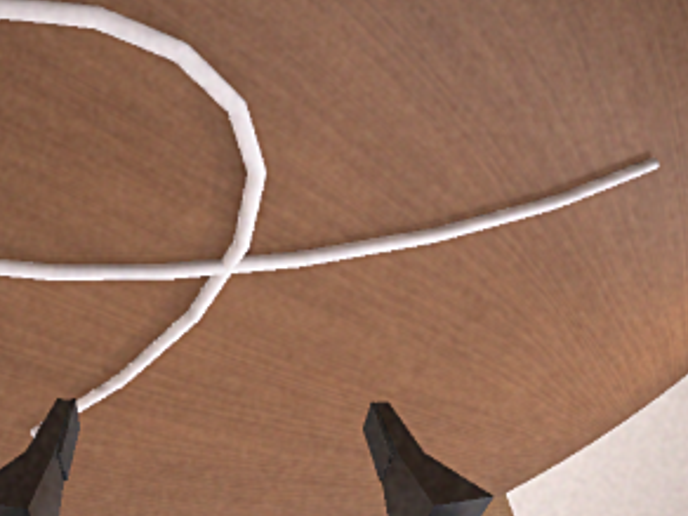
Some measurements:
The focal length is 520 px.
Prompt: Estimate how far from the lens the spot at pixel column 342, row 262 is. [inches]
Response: 8.6 inches.

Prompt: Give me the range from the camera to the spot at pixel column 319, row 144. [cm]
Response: 16.9 centimetres.

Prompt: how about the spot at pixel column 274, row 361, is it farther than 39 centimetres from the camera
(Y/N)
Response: N.

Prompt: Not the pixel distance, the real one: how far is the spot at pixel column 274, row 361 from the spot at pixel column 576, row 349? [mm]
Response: 265 millimetres.

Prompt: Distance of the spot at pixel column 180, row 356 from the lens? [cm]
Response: 23.1 centimetres.

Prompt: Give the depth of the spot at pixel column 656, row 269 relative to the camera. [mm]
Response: 344 millimetres.

